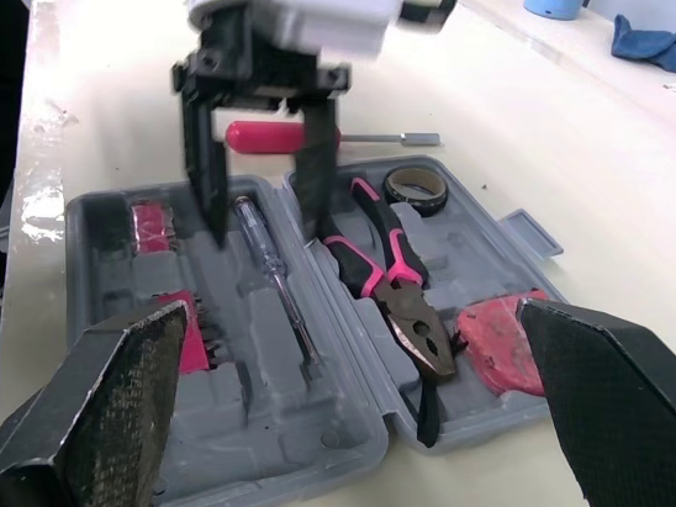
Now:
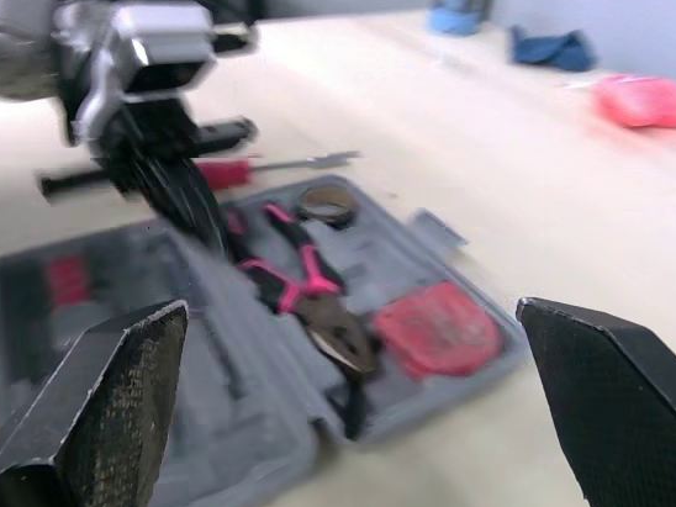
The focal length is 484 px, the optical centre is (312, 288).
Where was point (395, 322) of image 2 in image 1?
[477, 326]
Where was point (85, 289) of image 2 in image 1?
[168, 239]
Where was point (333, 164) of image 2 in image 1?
[425, 144]
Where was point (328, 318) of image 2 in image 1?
[409, 310]
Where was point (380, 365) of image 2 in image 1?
[458, 370]
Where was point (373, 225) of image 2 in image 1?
[463, 216]
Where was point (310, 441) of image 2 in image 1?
[381, 436]
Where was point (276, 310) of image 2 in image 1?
[358, 292]
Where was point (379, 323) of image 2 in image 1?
[461, 324]
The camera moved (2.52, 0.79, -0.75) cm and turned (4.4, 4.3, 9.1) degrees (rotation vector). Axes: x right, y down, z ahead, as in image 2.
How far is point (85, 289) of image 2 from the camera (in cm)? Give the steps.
Match in image 1: (168, 239)
Lens distortion: small
With the camera's turn undone = (168, 239) rotated by (-4.4, -4.3, -9.1) degrees = (125, 302)
Shift in x = 125 - 85 = 40 px
Pixels from centre = 125 - 312 = -187 px
Depth = (focal length × move right - pixels from centre × move ahead) / shift = (484 × 2.52 - (-187) × (-0.75)) / 40 = (1219.68 - 140.25) / 40 = 1079.43 / 40 = 27.0 cm
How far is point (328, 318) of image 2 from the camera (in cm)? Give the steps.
Match in image 1: (409, 310)
Lens distortion: small
With the camera's turn undone = (409, 310) rotated by (-4.4, -4.3, -9.1) degrees = (377, 334)
Shift in x = 377 - 328 = 49 px
Pixels from centre = 377 - 312 = 65 px
Depth = (focal length × move right - pixels from centre × move ahead) / shift = (484 × 2.52 - 65 × (-0.75)) / 49 = (1219.68 - (-48.75)) / 49 = 1268.43 / 49 = 25.9 cm
